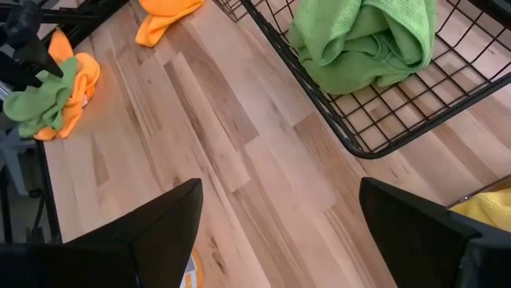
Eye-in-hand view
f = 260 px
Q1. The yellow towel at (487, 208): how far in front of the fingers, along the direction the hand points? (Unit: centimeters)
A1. 10.9 cm

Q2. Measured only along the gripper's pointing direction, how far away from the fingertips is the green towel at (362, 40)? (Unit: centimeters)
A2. 21.3 cm

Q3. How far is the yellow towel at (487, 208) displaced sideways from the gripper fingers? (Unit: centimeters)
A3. right 20.2 cm

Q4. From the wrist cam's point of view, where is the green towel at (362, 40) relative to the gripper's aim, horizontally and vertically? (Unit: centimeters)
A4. right 10.3 cm, up 6.4 cm

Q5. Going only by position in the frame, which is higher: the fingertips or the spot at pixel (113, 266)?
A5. the fingertips

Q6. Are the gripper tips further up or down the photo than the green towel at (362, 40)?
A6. down

